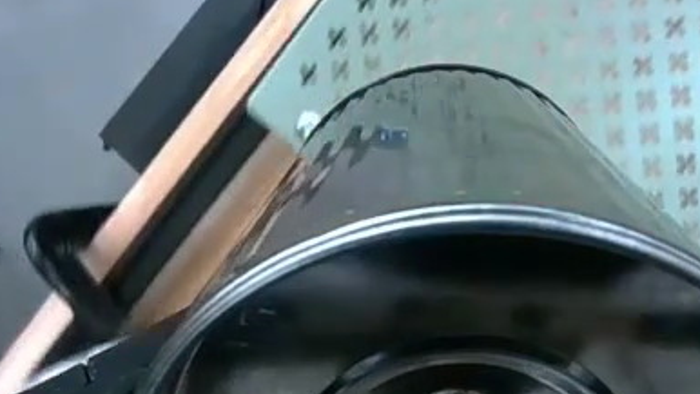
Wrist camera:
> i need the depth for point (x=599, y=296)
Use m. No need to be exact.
0.07 m or so.
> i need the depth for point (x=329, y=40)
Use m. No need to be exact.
0.21 m or so.
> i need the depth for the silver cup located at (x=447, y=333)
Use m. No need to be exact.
0.07 m or so.
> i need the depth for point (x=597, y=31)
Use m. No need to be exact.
0.20 m or so.
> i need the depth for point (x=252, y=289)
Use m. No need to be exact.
0.06 m or so.
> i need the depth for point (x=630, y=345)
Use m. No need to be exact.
0.07 m or so.
